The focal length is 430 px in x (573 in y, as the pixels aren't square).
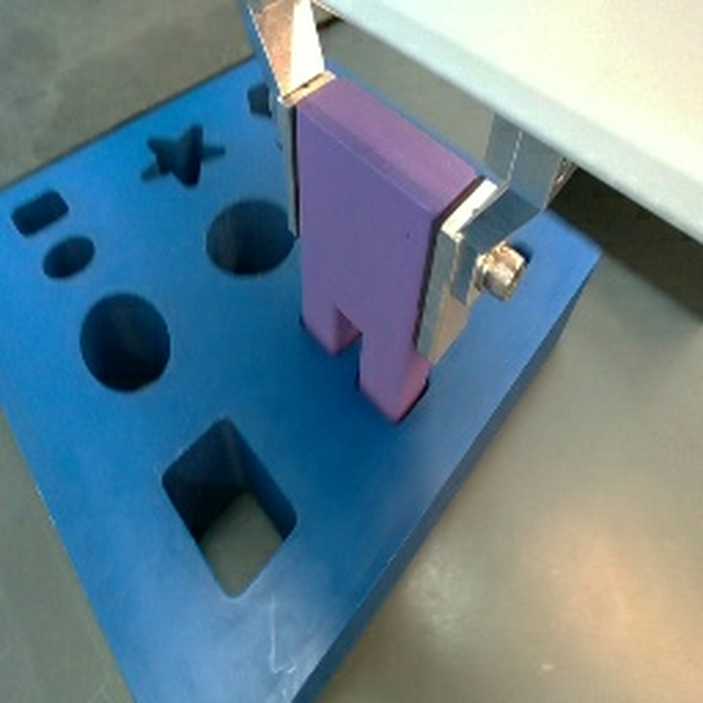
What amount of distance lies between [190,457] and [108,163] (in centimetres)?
14.5

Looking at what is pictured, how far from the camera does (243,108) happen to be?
10.01 inches

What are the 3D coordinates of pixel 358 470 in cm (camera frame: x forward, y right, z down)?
(14.9, 0.5, 3.0)

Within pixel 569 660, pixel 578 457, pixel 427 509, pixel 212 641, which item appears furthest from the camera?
pixel 578 457

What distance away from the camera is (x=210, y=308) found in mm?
181

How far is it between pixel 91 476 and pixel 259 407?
0.059 m

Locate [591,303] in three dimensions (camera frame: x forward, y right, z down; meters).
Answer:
(0.258, 0.150, -0.023)

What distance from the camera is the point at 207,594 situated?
12.9 cm

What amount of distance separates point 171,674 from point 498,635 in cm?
12.3

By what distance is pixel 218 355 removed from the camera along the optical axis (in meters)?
0.170

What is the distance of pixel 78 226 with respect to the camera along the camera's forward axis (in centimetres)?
20.3

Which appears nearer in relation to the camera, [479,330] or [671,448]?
[479,330]

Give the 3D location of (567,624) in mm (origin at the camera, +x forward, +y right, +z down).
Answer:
(174, 92, 83)

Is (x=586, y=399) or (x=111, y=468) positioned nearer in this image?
(x=111, y=468)

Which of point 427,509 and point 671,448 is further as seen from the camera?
point 671,448

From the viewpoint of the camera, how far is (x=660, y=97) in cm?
6.2

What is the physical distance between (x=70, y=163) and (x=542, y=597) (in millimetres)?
279

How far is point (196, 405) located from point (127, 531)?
0.128 ft

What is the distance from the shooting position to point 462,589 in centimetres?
17.9

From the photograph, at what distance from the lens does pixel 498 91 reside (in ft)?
0.245

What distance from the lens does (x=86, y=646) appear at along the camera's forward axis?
6.53 inches

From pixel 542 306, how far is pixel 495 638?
0.348ft

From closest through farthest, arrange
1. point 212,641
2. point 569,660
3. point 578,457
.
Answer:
point 212,641 < point 569,660 < point 578,457
